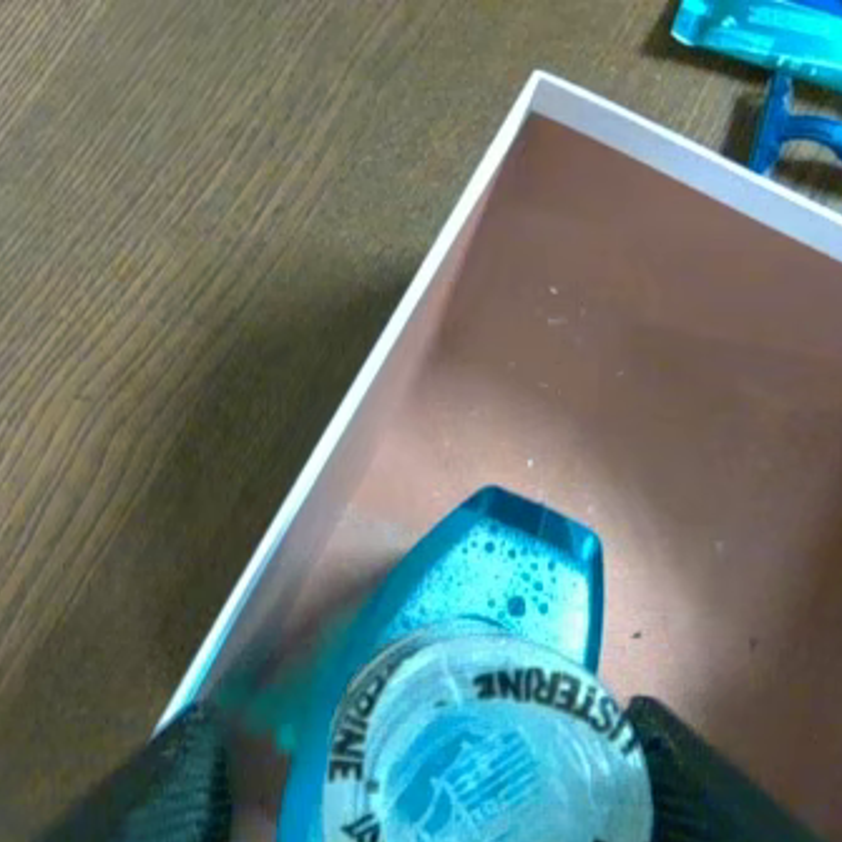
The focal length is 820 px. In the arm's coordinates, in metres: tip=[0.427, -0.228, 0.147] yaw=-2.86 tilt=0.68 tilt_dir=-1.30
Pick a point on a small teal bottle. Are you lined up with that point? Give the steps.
Small teal bottle: at (503, 574)
Going straight down, the gripper lands at: (421, 742)
Gap right in the picture ≈ 0.012 m
Gap up in the picture ≈ 0.021 m
Picture right, in the arm's axes = (cos(yaw), sin(yaw)) = (cos(-2.86), sin(-2.86)) = (-0.961, -0.278)
Picture up, in the arm's axes = (-sin(yaw), cos(yaw)) = (0.278, -0.961)
Move = gap right × picture right + gap up × picture up = 0.012 × (-0.961, -0.278) + 0.021 × (0.278, -0.961) = (-0.006, -0.024) m
Goal = tip + move = (0.427, -0.228) + (-0.006, -0.024) = (0.421, -0.252) m
Length of the move = √((-0.006)² + (-0.024)²) = 0.025 m
Lined up (within 0.02 m)? 0.025 ≥ 0.02, so no
